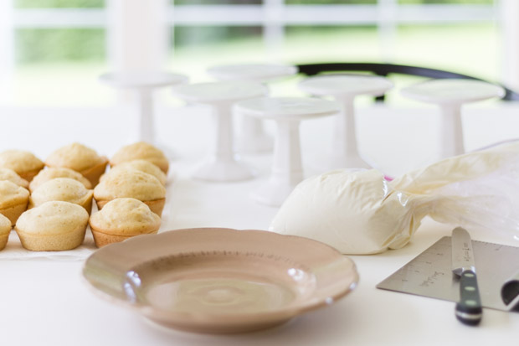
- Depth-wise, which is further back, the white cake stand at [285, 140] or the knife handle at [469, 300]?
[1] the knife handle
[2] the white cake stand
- [2] the white cake stand
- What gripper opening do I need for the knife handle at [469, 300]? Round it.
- 2 centimeters
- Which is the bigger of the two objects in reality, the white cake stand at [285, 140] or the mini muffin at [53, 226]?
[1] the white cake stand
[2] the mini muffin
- [1] the white cake stand
